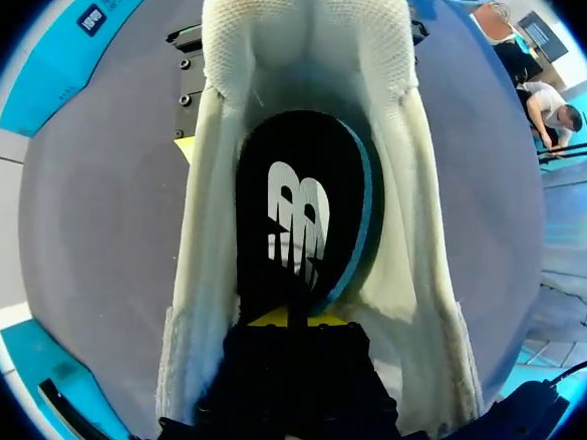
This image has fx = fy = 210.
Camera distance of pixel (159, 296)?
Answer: The camera is 13.3 centimeters from pixel (159, 296).
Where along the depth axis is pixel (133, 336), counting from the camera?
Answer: 13.2 centimeters from the camera.
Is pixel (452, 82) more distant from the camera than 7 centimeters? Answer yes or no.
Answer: Yes
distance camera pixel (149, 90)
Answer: Roughly 13.7 centimeters from the viewpoint.
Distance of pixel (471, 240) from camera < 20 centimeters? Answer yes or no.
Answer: Yes
